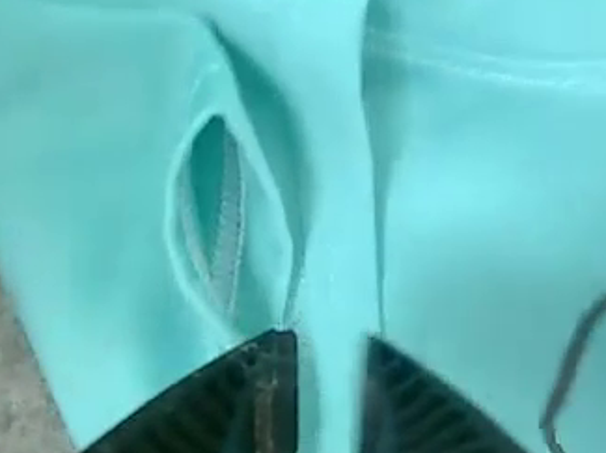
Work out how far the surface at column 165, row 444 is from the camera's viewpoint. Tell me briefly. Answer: I'd say 4.1 inches.
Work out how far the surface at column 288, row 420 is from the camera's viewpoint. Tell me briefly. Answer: I'd say 4.8 inches.
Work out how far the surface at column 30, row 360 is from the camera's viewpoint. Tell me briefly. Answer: I'd say 7.5 inches.
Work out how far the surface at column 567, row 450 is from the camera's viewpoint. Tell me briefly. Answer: I'd say 7.4 inches.
